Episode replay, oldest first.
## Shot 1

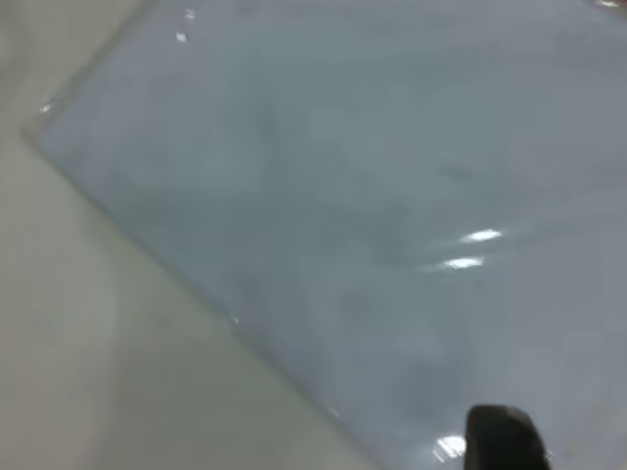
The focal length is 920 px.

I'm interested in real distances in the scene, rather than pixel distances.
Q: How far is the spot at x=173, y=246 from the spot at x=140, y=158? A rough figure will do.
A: about 5 centimeters
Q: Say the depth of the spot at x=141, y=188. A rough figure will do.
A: about 41 centimeters
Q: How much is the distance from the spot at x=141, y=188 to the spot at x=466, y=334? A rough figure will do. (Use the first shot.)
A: about 16 centimeters
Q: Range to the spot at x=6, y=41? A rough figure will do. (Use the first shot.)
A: about 46 centimeters
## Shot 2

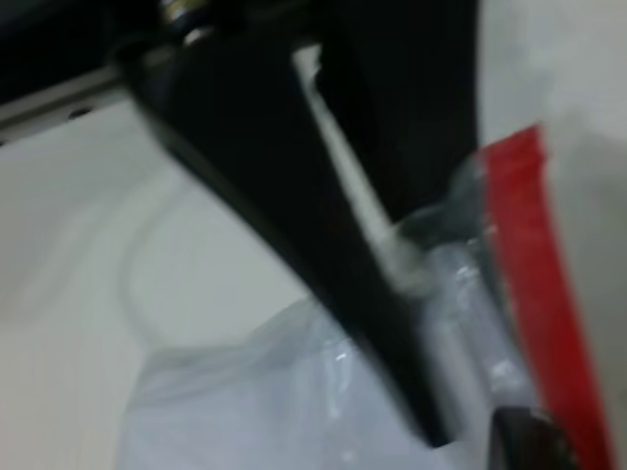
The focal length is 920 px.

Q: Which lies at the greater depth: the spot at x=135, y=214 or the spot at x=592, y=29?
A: the spot at x=135, y=214
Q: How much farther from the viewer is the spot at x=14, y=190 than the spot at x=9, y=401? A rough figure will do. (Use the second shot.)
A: about 5 centimeters
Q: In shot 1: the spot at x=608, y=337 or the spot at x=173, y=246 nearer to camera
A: the spot at x=608, y=337
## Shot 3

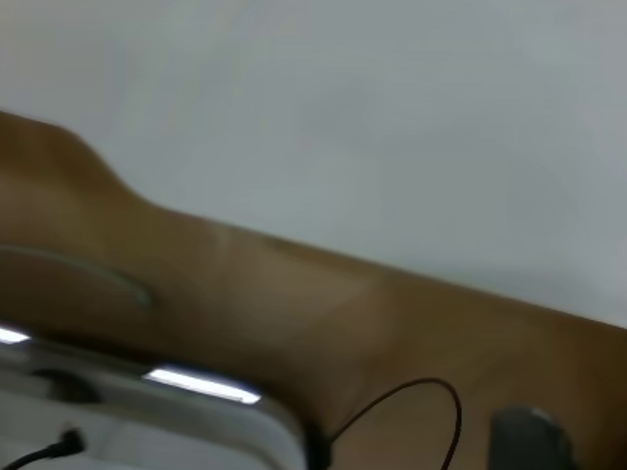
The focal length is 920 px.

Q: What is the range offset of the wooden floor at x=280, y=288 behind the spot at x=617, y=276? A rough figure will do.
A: about 17 centimeters
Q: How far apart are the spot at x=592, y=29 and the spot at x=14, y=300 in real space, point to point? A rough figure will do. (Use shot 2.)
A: about 20 centimeters
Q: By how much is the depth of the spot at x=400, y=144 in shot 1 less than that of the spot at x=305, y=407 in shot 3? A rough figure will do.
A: 20 centimeters
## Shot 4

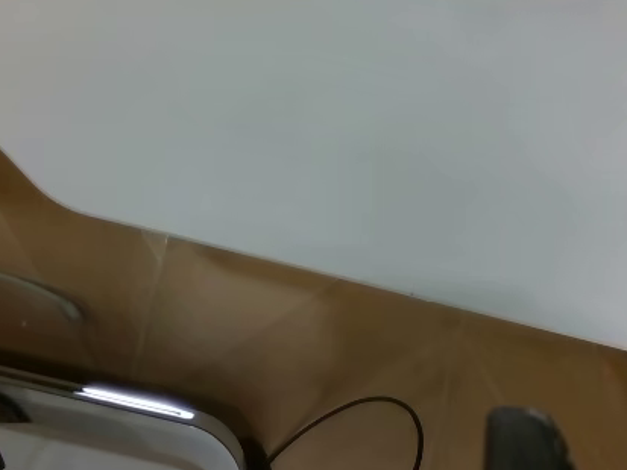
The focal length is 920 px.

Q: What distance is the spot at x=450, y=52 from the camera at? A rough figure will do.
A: about 38 centimeters
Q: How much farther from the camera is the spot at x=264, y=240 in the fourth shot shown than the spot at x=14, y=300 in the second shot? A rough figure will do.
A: 8 centimeters
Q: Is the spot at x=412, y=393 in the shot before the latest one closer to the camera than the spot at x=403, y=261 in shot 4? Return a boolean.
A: false
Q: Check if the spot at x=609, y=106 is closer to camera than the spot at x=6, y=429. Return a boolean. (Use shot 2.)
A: true
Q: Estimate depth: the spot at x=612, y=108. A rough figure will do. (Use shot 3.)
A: about 39 centimeters
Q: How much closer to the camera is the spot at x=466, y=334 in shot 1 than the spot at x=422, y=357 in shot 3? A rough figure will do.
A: 23 centimeters
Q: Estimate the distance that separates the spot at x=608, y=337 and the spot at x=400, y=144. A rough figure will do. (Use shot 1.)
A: about 11 centimeters
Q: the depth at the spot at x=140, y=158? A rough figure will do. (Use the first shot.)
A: about 41 centimeters
